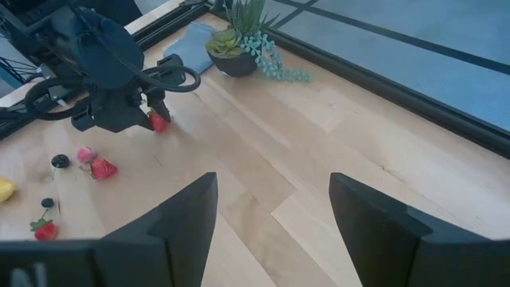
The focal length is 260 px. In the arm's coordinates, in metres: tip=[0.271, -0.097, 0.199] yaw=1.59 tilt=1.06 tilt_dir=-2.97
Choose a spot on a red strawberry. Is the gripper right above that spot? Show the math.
Red strawberry: pixel (160, 123)
Going straight down, the gripper lands at: (317, 286)
Offset right in the image ~ -0.229 m
Offset up in the image ~ 0.256 m
Image right, in the arm's axes = (cos(yaw), sin(yaw)) = (cos(1.59), sin(1.59)) = (-0.019, 1.000)
Image up, in the arm's axes = (-sin(yaw), cos(yaw)) = (-1.000, -0.019)
Move = offset right * image right + offset up * image up = -0.229 * (-0.019, 1.000) + 0.256 * (-1.000, -0.019) = (-0.252, -0.234) m
Goal = tip + move = (0.271, -0.097) + (-0.252, -0.234) = (0.019, -0.331) m
Distance to move = sqrt((-0.252)**2 + (-0.234)**2) = 0.344 m
Lined up (within 0.02 m)? 0.344 >= 0.02, so no
